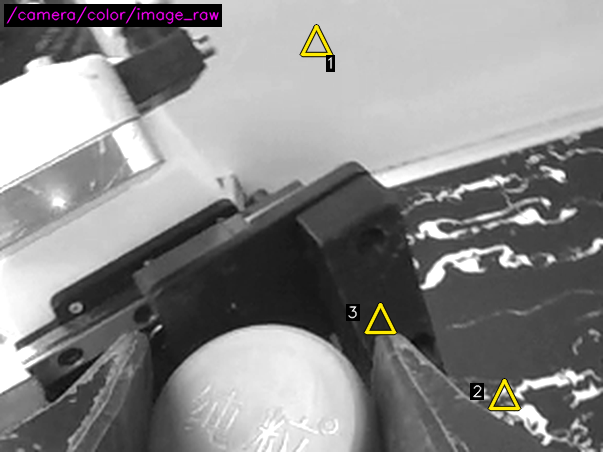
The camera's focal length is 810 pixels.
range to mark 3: 0.193 metres
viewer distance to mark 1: 0.671 metres
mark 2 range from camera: 0.558 metres
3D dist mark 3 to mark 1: 0.509 metres
